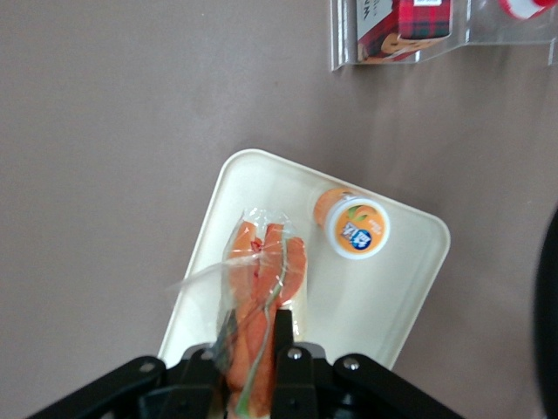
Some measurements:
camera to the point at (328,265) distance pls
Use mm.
377 millimeters
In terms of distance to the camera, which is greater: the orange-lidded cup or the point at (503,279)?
the point at (503,279)
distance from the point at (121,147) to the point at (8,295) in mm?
204 millimeters
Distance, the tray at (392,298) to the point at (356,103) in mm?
224 millimeters
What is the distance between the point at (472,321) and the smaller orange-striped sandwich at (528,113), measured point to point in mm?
I can't tell, because I don't see any smaller orange-striped sandwich.
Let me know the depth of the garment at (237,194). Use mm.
The camera can't see the garment from here.
